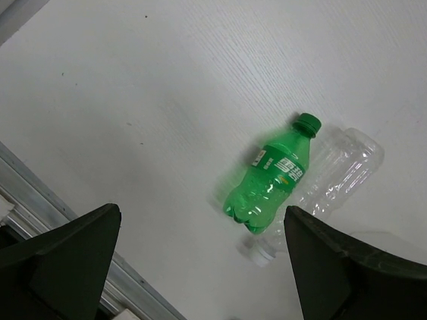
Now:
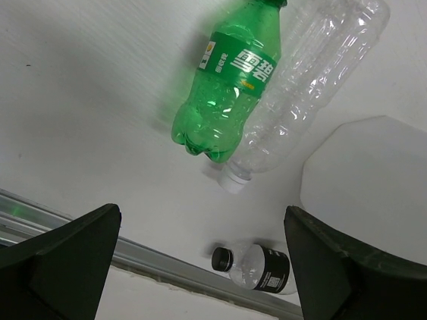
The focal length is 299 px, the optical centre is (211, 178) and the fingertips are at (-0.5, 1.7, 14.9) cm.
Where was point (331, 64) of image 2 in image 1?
[343, 178]
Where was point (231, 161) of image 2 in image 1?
[262, 239]
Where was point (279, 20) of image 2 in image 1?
[309, 145]
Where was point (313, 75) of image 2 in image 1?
[331, 185]
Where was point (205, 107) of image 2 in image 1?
[252, 191]
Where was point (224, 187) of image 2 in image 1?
[253, 260]
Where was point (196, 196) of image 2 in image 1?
[226, 268]
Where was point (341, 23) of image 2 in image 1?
[351, 154]
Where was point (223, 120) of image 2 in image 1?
[263, 201]
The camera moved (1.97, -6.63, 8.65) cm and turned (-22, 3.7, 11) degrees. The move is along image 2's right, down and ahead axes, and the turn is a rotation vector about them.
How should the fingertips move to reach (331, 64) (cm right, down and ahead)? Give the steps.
In image 1: (343, 178)
Lens distortion: small, but the shift is too small to rely on once the turn is undone
Depth by eye ≈ 28.1 cm
Right of the camera ≈ 11.5 cm
Down from the camera ≈ -10.8 cm
Offset = (right, down, depth) − fingertips = (11.5, -10.8, 28.1) − (-0.5, 1.7, 14.9) = (12.0, -12.5, 13.2) cm
Is that point where the fingertips would close? no
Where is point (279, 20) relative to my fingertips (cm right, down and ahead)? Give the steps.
In image 1: (309, 145)
Lens distortion: small, but the shift is too small to rely on once the turn is undone
Depth by eye ≈ 24.3 cm
Right of the camera ≈ 5.6 cm
Down from the camera ≈ -13.0 cm
Offset = (right, down, depth) − fingertips = (5.6, -13.0, 24.3) − (-0.5, 1.7, 14.9) = (6.1, -14.7, 9.4) cm
Is that point where the fingertips would close? no
